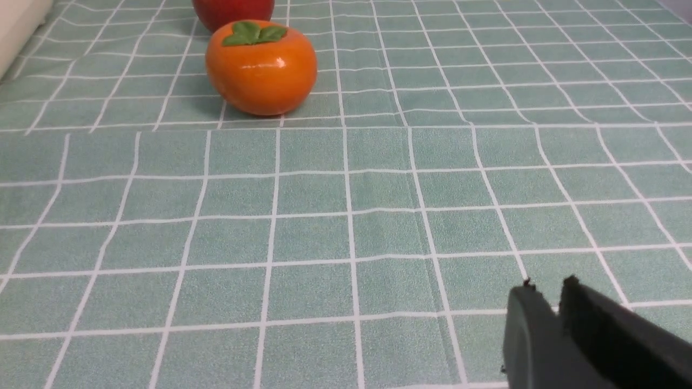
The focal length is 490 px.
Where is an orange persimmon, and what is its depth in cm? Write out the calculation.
Pixel: (260, 67)
Edges: (207, 48), (313, 86)
Size in the image = √((313 − 207)² + (86 − 48)²) = 113 px
Physical size ≈ 8.3 cm
Depth = focal length × physical size ÷ size in the image = 490 × 8.3 ÷ 113 = 36.0 cm
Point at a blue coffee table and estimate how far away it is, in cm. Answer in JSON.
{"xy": [378, 216], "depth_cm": 30.7}
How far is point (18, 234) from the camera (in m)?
0.300
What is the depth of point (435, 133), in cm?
37.1
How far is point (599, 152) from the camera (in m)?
0.353
